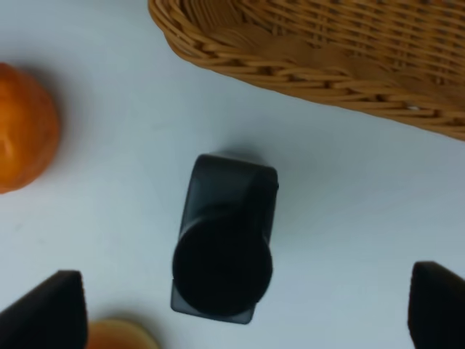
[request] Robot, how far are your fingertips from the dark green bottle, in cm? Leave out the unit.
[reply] 2.5
